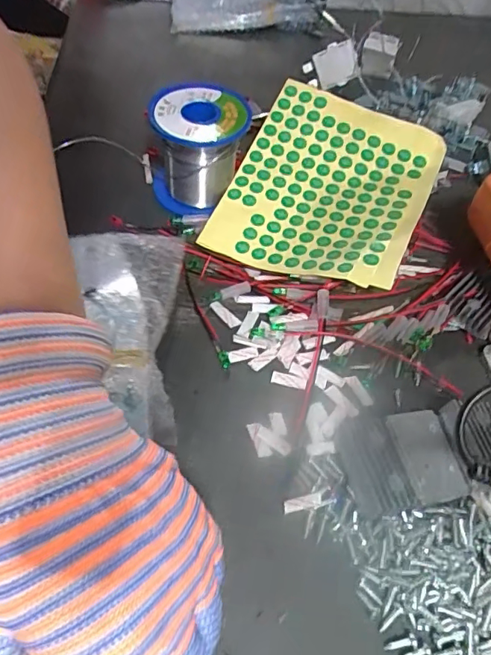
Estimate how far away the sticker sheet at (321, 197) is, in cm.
35.5
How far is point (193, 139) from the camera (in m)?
0.32
